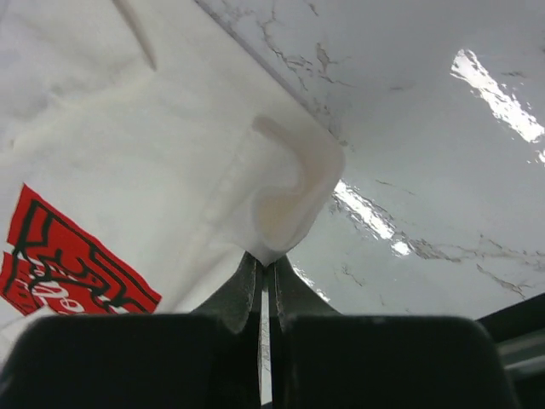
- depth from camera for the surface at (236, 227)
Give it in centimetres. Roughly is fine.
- around 23 centimetres
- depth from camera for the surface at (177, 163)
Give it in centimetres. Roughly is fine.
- around 22 centimetres
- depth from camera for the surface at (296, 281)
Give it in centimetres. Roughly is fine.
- around 10 centimetres
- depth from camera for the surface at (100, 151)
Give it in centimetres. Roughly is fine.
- around 24 centimetres
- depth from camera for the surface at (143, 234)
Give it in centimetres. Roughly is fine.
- around 27 centimetres
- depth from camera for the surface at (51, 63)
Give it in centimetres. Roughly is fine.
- around 22 centimetres
